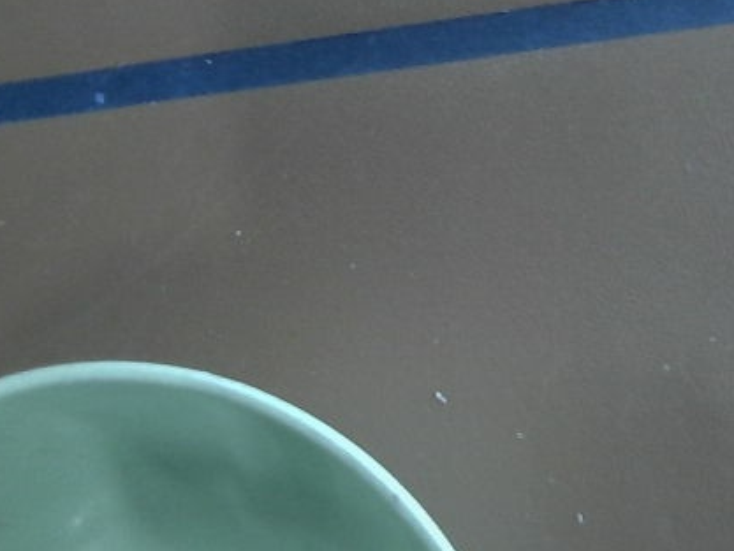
Q: What is the distance between the camera and the spot at pixel (368, 161)? (in centimeters) Digits only.
A: 18.8
Q: What's the distance from my viewpoint to the spot at pixel (532, 143)? (in centimeters) Digits only.
A: 18.1
Q: From the viewpoint of this shot, is the spot at pixel (67, 331) under 8.1 cm away? (yes/no)
A: no
Q: Please tell me the depth of the spot at pixel (240, 34) as seen from the camera. (in centimeters) Digits only.
A: 19.7
Q: depth from camera for the spot at pixel (396, 192)
(in centimeters) Digits only.
A: 18.6
Q: How much distance separates the camera from the spot at pixel (469, 518)? (in centimeters) Digits only.
A: 17.6
Q: Could you tell me how far apart the spot at pixel (67, 331) and the spot at pixel (368, 161) really are? (in centimeters) Digits only.
A: 8.2
Q: What is the true 3D distance from the spot at pixel (66, 185) to the spot at pixel (532, 143)? (in centimeters) Digits only.
A: 11.1
